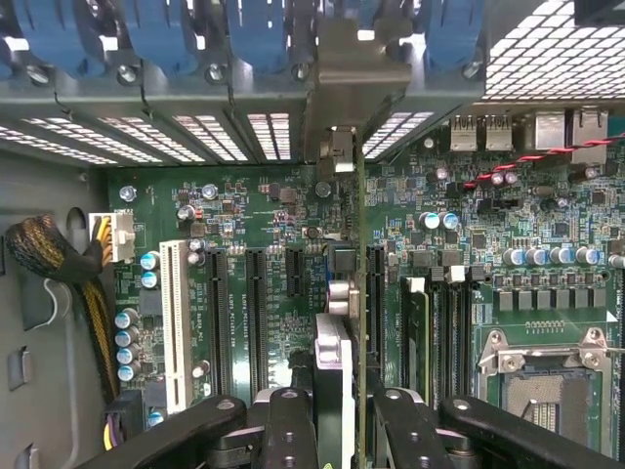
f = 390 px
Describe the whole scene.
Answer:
The inside of a metal computer case is seen with a green circuit board full of slots, capacitors and connectors. A black gripper reaches in from the bottom edge, near a card standing upright in the middle. Blue plastic parts line the top, and a bundle of cables runs down the left side.
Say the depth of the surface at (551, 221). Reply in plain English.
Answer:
Along the camera's viewing axis, the surface at (551, 221) is 0.206 m out.
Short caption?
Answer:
Robot gripper inside a computer case
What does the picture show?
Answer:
It shows a black gripper working over a green circuit board inside an open metal computer case.
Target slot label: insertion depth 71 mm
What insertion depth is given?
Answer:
71 mm
